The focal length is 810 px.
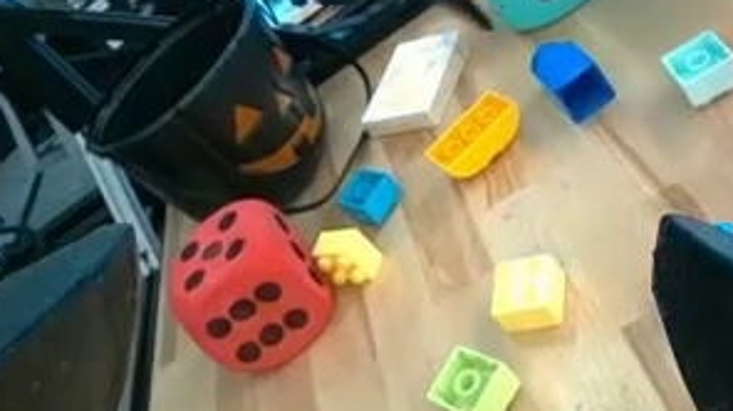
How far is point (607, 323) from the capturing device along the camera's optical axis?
0.414 meters

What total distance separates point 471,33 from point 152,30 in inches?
11.19

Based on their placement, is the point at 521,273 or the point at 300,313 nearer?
the point at 521,273

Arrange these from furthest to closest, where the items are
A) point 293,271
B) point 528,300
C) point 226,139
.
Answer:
point 226,139
point 293,271
point 528,300

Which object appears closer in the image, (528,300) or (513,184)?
(528,300)

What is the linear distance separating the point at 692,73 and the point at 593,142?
7.2cm

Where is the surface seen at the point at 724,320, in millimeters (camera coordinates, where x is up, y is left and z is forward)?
(-13, -40, 94)

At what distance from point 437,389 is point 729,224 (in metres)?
0.167

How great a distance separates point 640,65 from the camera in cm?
51.5

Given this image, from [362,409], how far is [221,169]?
0.718 ft

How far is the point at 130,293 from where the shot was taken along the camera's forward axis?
0.339ft

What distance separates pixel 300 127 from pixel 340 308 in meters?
0.160

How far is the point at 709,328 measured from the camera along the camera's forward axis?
0.097 meters

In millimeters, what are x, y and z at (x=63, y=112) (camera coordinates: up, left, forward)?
(86, 282, 735)

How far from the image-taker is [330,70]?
759mm

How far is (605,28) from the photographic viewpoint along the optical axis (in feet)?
1.842

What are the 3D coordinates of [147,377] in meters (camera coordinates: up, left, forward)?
(-0.129, 0.167, 0.621)

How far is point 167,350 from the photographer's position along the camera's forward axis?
2.056ft

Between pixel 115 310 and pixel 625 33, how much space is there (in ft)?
1.679

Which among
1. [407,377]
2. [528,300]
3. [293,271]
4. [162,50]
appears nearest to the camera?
[528,300]

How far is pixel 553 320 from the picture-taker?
1.392ft

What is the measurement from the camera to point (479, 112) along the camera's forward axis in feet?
1.825

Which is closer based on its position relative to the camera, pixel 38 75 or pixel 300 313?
pixel 300 313
